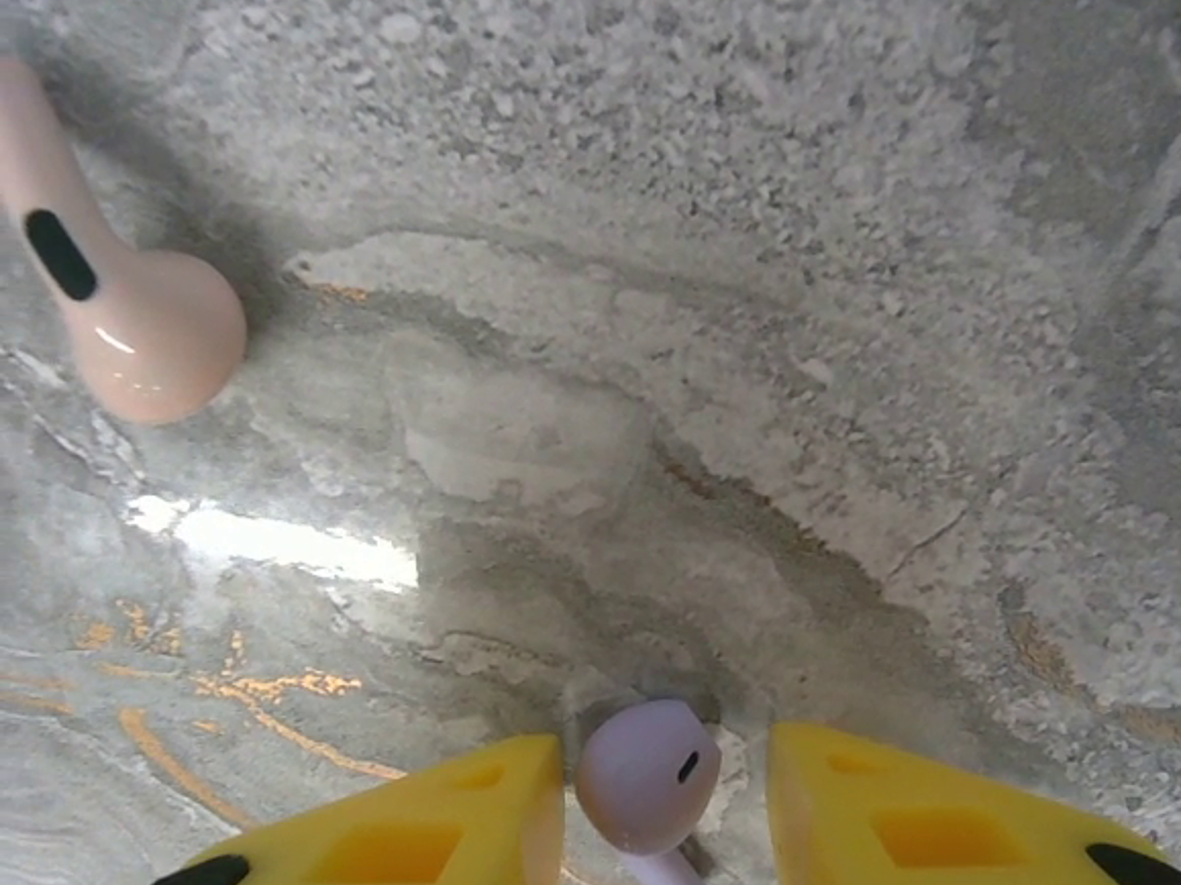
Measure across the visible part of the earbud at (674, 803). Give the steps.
Real size ≈ 1.4 cm
Edge pixels: (618, 849), (720, 767)
Apparent size = √((720 - 618)² + (849 - 767)²) = 131 px
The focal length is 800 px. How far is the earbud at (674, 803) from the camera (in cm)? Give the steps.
Depth = focal length · real size / apparent size = 800 · 1.4 / 131 = 8.5 cm
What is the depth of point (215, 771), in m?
0.098
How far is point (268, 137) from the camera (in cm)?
7.2
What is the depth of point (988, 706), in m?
0.092
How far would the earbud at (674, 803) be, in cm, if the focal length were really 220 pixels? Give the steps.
Depth = focal length · real size / apparent size = 220 · 1.4 / 131 = 2.4 cm
